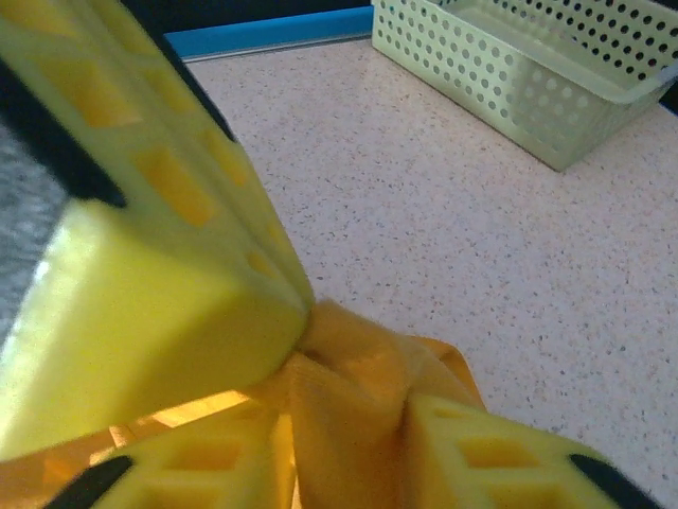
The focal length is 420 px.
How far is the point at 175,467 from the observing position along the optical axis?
0.212 ft

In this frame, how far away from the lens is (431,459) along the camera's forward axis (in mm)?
64

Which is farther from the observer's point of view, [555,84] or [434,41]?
[434,41]

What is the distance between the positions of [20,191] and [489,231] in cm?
33.9

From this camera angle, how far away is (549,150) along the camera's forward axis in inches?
14.79

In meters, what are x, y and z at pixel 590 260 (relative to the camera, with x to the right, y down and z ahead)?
(0.199, 0.001, 0.327)

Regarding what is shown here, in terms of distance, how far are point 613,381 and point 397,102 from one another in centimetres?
31.7

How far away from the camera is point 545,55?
50.3cm

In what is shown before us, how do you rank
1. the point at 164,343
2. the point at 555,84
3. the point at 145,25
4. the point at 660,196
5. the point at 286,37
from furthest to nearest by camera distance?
the point at 286,37 → the point at 660,196 → the point at 555,84 → the point at 145,25 → the point at 164,343

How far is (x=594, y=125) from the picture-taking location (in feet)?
1.104

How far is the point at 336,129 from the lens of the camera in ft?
1.311

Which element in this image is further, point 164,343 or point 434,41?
point 434,41

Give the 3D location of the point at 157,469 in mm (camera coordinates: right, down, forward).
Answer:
(-27, 31, 61)

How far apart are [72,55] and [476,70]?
0.413m

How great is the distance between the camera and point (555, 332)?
288 millimetres

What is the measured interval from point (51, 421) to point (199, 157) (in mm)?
38

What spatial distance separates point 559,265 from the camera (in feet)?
1.057

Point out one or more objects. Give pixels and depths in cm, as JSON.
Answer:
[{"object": "basket", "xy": [530, 64], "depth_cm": 34.7}, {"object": "shirt", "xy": [360, 362], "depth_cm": 8.5}]
